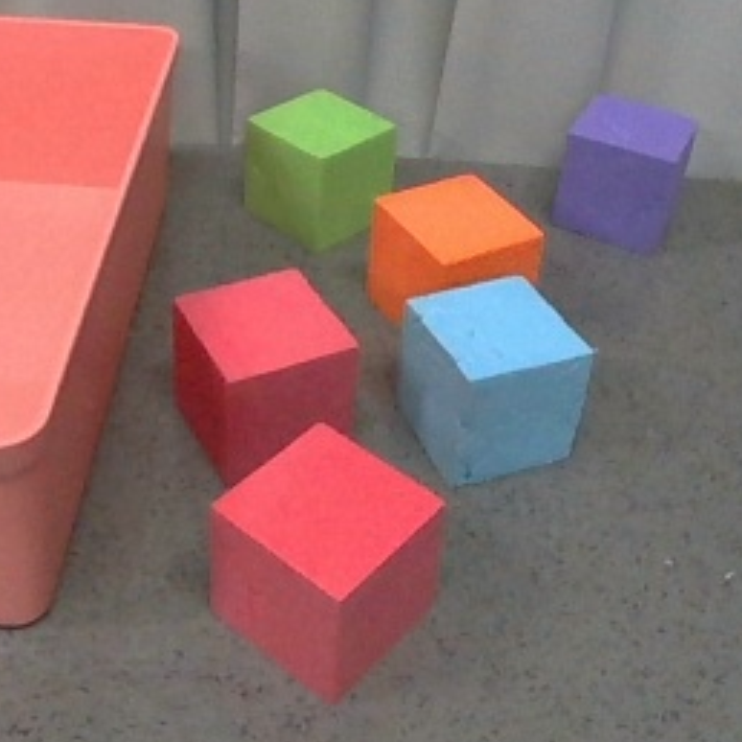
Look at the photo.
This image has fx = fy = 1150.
1. Is the purple cube at (625, 145) under 30 mm wide? Reply YES or NO.
NO
2. With the camera as the reference point, is the pink cube at (332, 533) closer or farther than the purple cube at (625, 145)?
Closer
3. Moving the purple cube at (625, 145) horizontally to reach the pink cube at (332, 533): right or left?
Left
4. The pink cube at (332, 533) stays where it is. Does the purple cube at (625, 145) need to move up or down in the image to get there?
Down
